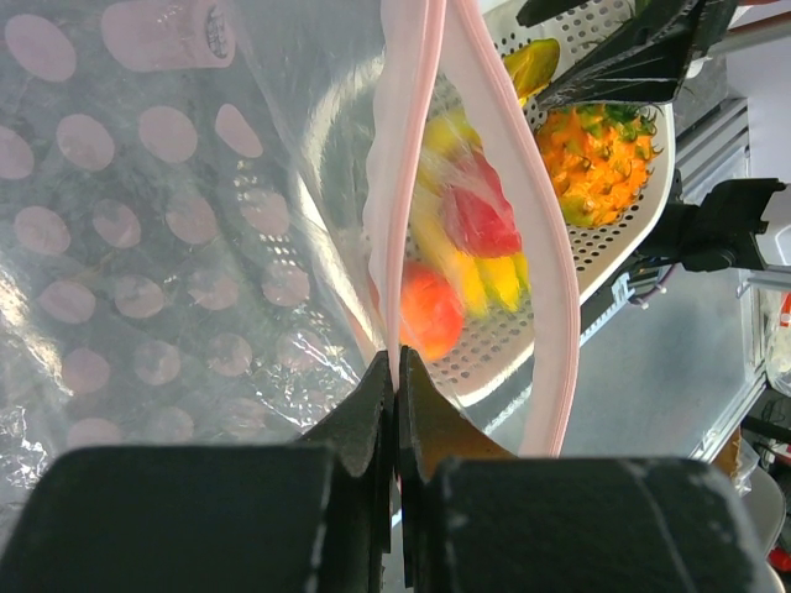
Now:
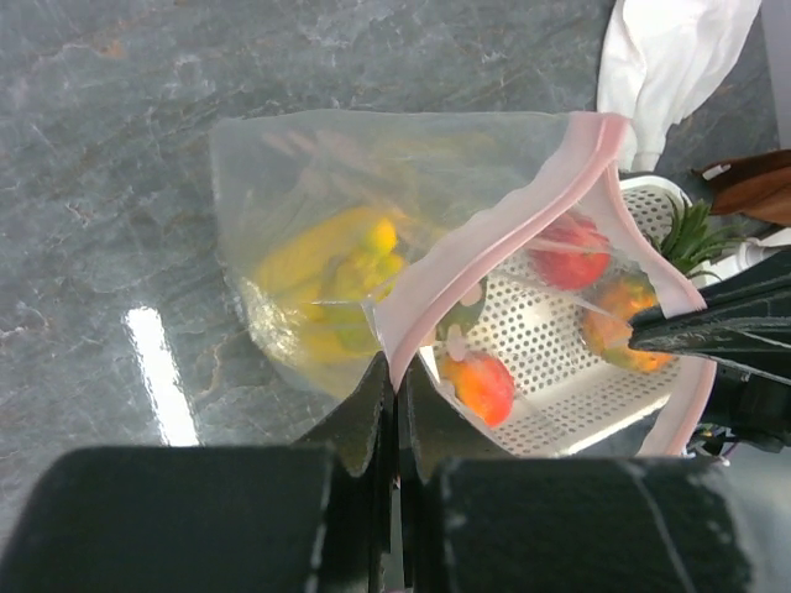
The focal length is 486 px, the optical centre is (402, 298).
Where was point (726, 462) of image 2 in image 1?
[663, 290]
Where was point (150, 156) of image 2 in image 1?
out of view
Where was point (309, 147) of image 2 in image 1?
out of view
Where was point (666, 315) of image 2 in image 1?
moved
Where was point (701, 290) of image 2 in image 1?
moved
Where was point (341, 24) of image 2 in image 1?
out of view
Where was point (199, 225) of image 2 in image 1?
out of view
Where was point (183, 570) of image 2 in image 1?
on the gripper
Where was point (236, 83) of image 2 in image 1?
out of view
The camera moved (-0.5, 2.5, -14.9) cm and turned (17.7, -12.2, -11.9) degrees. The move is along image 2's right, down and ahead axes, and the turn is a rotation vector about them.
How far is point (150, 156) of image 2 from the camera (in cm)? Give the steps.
Match in image 1: out of view, so can't triangulate
Depth by eye ≈ 41.4 cm
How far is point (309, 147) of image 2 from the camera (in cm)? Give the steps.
Match in image 1: out of view, so can't triangulate
Depth by eye ≈ 44.8 cm
